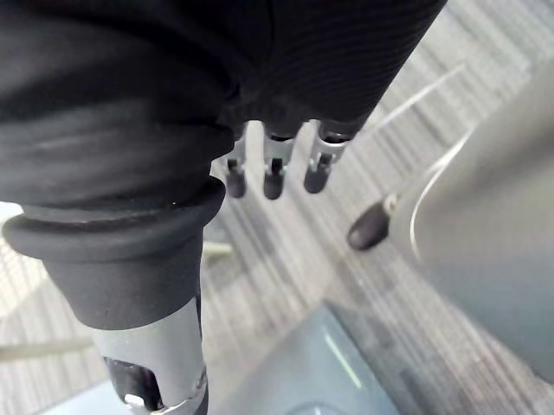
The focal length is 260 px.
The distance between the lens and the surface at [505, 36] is 0.563 m.
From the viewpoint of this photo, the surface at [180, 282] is 0.065 m away.
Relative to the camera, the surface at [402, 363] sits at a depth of 0.534 m.
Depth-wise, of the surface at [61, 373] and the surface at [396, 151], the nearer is the surface at [396, 151].
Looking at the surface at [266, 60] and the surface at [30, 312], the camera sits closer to the surface at [266, 60].
